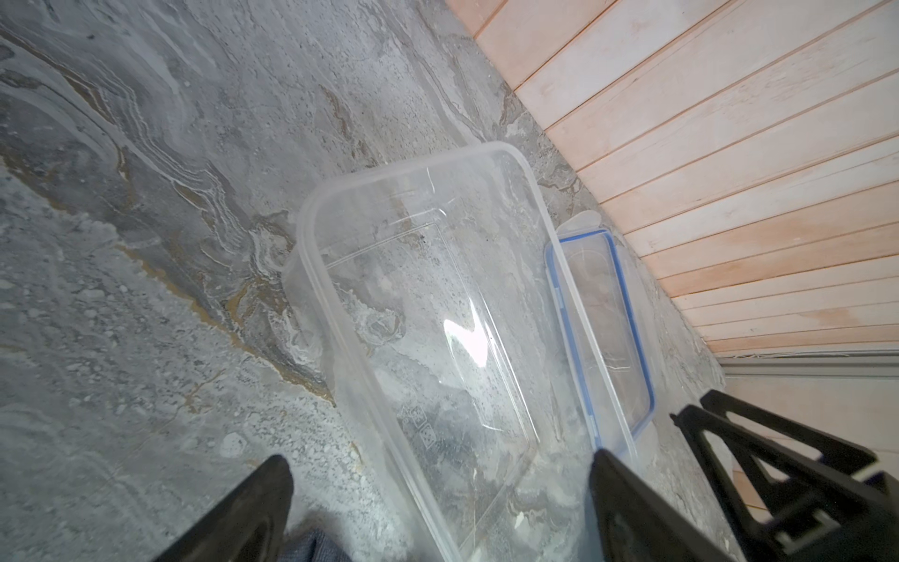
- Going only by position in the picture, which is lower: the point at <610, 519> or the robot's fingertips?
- the point at <610, 519>
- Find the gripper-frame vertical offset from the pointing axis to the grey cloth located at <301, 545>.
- down 9.0cm
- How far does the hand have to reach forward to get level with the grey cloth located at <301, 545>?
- 2.3cm
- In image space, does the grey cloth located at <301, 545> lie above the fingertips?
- no
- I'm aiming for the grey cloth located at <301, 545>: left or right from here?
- left
